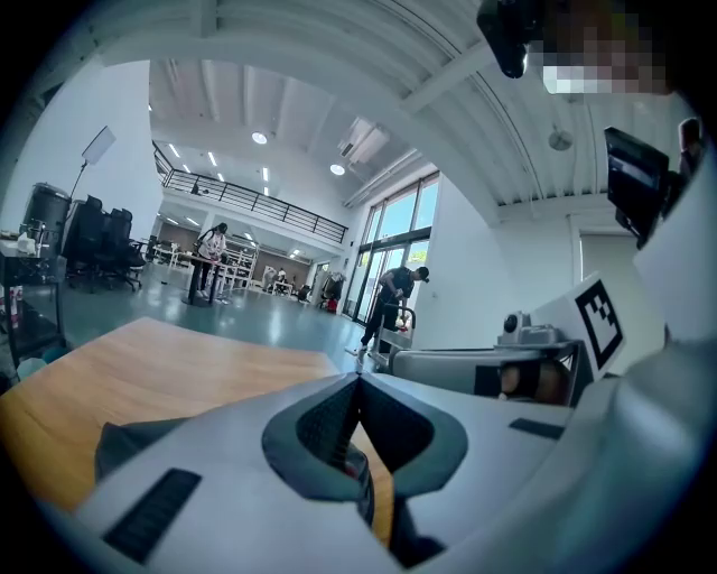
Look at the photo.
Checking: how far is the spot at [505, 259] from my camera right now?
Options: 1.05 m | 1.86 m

1.86 m

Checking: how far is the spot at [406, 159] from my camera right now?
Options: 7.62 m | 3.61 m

3.61 m

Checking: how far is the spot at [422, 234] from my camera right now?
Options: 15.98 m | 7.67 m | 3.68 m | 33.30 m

3.68 m

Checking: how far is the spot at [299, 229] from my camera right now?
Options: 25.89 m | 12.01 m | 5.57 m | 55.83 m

5.57 m

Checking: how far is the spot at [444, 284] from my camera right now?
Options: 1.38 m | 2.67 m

2.67 m

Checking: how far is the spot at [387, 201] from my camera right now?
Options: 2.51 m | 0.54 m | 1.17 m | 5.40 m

5.40 m

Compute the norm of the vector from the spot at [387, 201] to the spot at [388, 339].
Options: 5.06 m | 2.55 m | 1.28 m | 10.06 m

5.06 m

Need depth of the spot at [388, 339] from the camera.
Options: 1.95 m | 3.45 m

1.95 m

